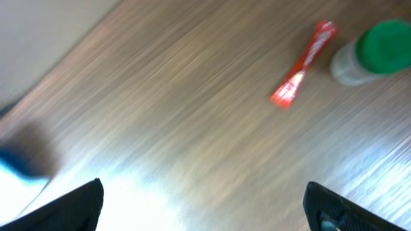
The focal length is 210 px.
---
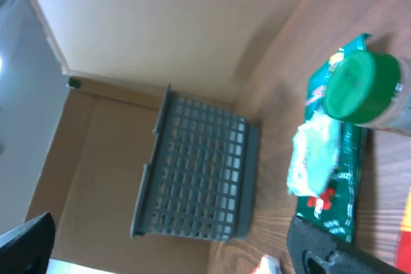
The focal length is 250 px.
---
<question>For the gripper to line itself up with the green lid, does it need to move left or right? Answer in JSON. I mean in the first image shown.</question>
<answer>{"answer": "right"}</answer>
